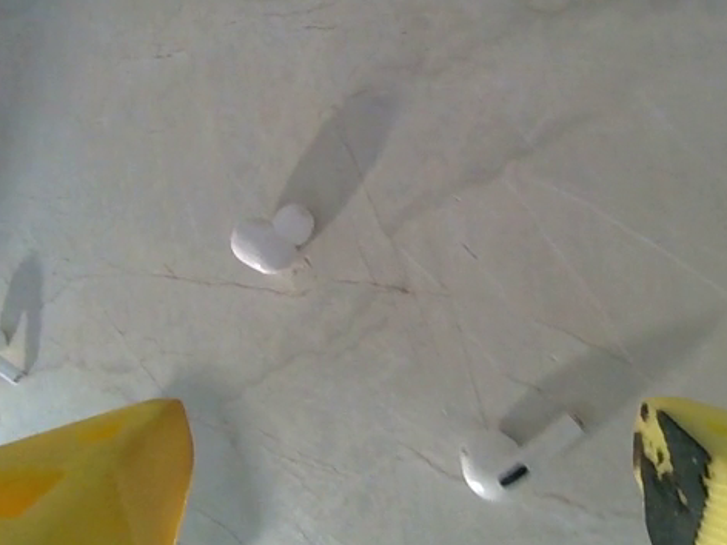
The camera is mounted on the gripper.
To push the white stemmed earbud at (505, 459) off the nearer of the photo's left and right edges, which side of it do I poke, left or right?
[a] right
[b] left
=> b
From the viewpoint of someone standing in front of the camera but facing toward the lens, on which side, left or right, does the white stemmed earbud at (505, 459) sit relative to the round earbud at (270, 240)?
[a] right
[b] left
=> b
